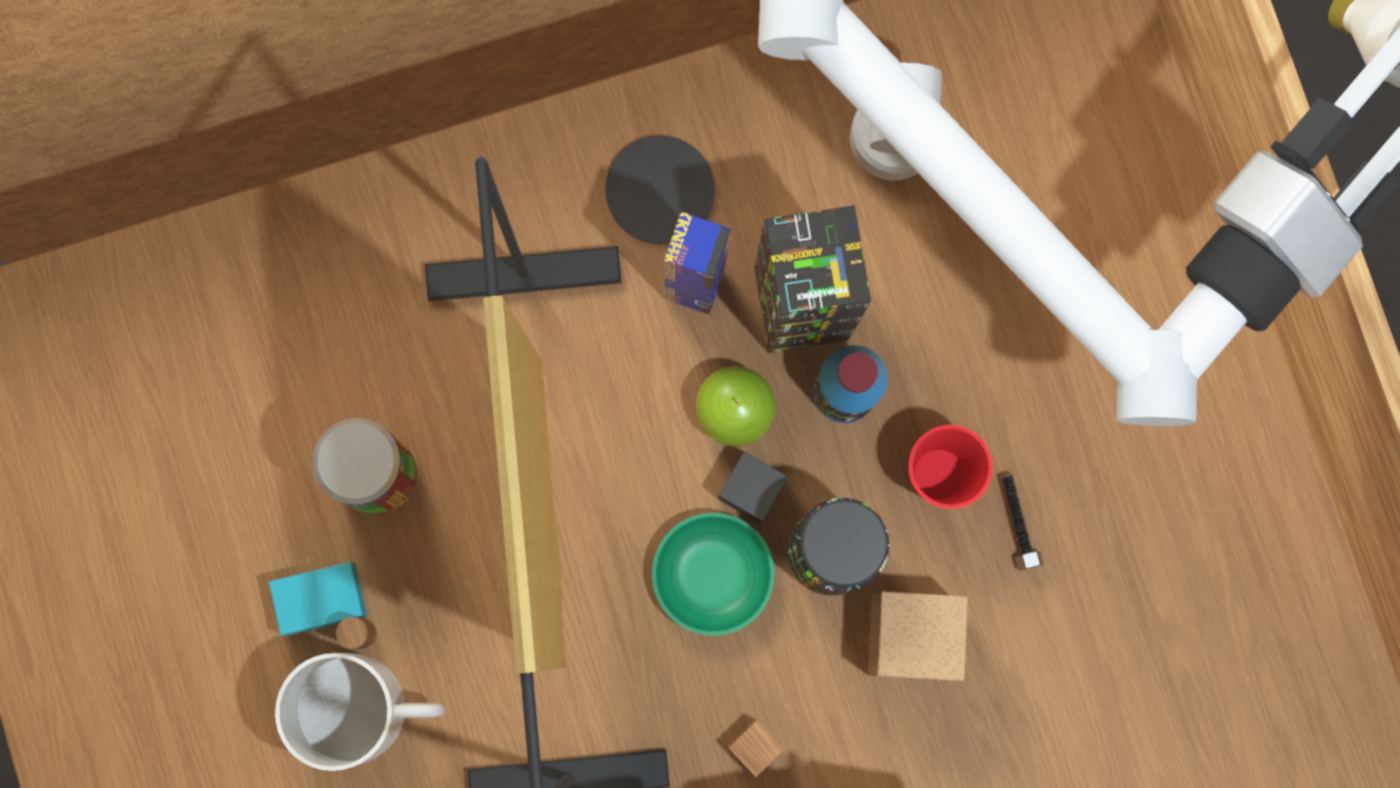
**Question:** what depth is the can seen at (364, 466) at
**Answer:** Roughly 1.62 m.

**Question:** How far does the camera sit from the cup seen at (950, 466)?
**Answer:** Roughly 1.75 m.

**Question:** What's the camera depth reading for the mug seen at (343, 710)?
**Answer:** Roughly 1.72 m.

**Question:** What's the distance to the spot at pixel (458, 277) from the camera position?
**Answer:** Roughly 1.75 m.

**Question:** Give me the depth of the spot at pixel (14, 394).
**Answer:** Roughly 1.75 m.

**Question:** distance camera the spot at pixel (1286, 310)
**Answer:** Roughly 1.72 m.

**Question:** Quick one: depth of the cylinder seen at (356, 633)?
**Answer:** Roughly 1.67 m.

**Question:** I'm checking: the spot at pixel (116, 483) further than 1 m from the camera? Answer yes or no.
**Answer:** Yes.

